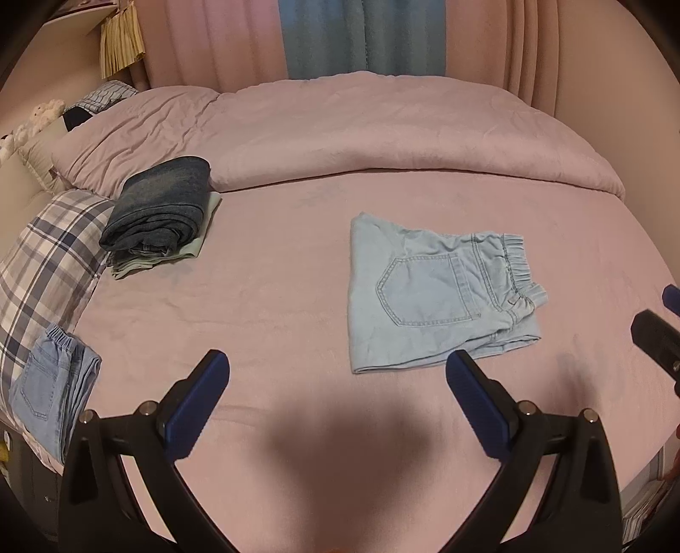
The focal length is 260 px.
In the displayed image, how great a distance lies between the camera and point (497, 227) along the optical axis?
1.228ft

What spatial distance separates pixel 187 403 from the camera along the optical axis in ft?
0.225

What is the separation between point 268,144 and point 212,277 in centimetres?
29.9

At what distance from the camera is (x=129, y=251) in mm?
351

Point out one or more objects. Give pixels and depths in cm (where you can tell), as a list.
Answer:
- rolled pink duvet [382,140]: 45.0 cm
- plaid pillow [42,263]

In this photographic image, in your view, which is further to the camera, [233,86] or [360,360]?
[233,86]

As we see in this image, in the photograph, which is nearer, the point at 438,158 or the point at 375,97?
the point at 438,158

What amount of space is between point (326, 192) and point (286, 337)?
28.8cm

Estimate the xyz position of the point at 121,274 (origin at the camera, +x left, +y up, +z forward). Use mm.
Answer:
(431, 12, 372)

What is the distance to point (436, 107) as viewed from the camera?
22.82 inches

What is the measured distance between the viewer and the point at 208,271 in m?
0.365

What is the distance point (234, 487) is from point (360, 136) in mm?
570

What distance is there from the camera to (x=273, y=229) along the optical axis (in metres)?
0.411

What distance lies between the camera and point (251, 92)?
2.546 feet

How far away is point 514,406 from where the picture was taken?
0.065m

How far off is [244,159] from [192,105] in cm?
56.5

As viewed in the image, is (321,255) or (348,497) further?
(321,255)

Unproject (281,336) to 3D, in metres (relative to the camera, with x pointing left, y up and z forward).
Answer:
(0.071, -0.064, 0.289)
